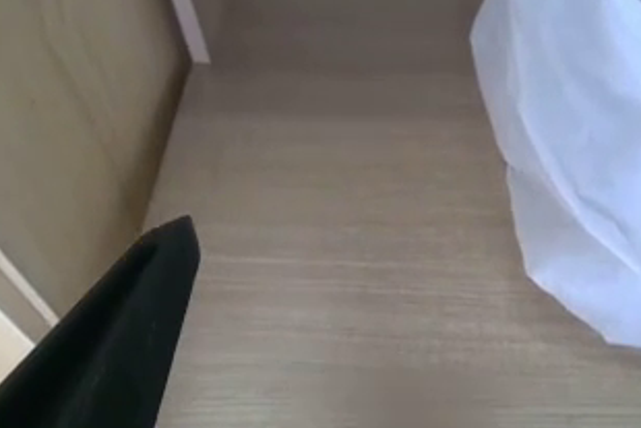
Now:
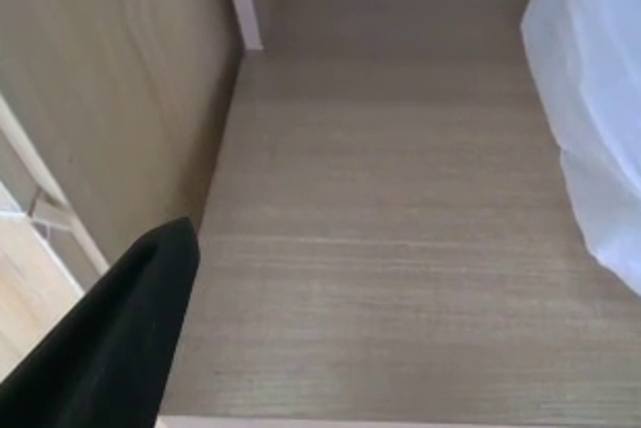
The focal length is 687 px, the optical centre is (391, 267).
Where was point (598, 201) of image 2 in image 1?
[539, 220]
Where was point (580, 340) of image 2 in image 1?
[517, 363]
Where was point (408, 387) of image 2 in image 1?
[339, 414]
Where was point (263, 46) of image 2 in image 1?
[210, 59]
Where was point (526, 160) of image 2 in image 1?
[472, 176]
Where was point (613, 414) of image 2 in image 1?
out of view
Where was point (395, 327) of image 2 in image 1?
[329, 351]
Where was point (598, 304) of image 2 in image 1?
[538, 326]
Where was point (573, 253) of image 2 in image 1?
[514, 274]
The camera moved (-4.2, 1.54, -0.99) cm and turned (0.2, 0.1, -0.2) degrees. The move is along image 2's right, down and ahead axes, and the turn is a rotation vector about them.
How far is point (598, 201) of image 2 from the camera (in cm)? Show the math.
In image 1: (539, 220)
Lens distortion: small
Without the rotation = (539, 220) rotated by (-0.2, -0.1, 0.2) degrees = (538, 223)
Shift in x = 538 − 598 = -60 px
Pixels from centre = 538 − 391 = 147 px
Depth = (focal length × move right − pixels from centre × move ahead) ÷ shift = (687 × (-4.2) − 147 × (-0.99)) ÷ (-60) = (-2885.4 − (-145.53)) ÷ (-60) = -2739.87 ÷ (-60) = 45.7 cm
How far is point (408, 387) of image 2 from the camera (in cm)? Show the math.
In image 1: (339, 414)
Lens distortion: small
Without the rotation = (339, 414) rotated by (-0.2, -0.1, 0.2) degrees = (337, 416)
Shift in x = 337 − 408 = -71 px
Pixels from centre = 337 − 391 = -54 px
Depth = (focal length × move right − pixels from centre × move ahead) ÷ shift = (687 × (-4.2) − (-54) × (-0.99)) ÷ (-71) = (-2885.4 − 53.46) ÷ (-71) = -2938.86 ÷ (-71) = 41.4 cm
